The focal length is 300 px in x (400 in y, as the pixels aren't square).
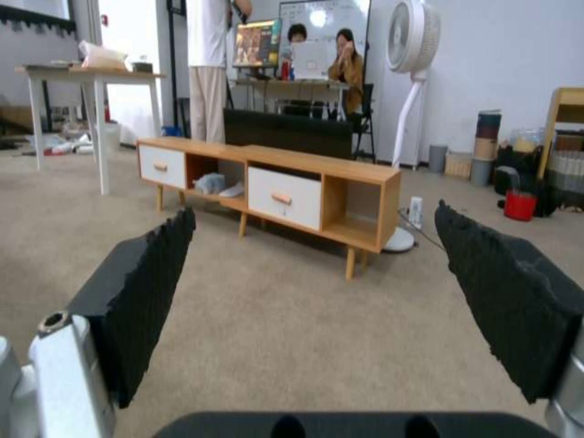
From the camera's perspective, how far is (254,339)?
1051 mm

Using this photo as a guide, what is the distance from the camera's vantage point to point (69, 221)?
1.888m

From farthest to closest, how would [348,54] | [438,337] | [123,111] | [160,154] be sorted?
[123,111] > [348,54] > [160,154] > [438,337]

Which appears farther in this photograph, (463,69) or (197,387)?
(463,69)

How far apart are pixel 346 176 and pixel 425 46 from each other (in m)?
0.671

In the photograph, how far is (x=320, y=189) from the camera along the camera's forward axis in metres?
1.424

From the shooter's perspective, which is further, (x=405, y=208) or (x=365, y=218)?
(x=405, y=208)

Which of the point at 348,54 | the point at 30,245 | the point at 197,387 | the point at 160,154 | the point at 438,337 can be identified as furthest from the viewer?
the point at 348,54

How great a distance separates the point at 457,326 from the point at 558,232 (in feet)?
5.115

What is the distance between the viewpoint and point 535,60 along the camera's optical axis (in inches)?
130.16

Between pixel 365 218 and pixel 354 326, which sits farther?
pixel 365 218

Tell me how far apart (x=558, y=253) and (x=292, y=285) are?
165.4 centimetres

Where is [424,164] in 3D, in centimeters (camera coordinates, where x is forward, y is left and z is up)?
(407.5, -183.1, 56.8)

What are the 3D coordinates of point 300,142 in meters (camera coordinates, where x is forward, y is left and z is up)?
(1.810, -0.050, 0.354)

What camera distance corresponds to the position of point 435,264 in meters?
1.589

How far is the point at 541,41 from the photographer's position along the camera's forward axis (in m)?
3.255

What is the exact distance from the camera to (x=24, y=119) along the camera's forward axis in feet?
14.633

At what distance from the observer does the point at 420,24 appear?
144.9cm

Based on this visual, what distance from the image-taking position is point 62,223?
1863 mm

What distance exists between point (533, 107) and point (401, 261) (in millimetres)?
3044

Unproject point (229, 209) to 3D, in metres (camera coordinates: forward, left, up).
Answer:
(2.229, 0.472, 0.056)

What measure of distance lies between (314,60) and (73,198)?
2166 millimetres

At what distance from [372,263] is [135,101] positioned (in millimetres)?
3772
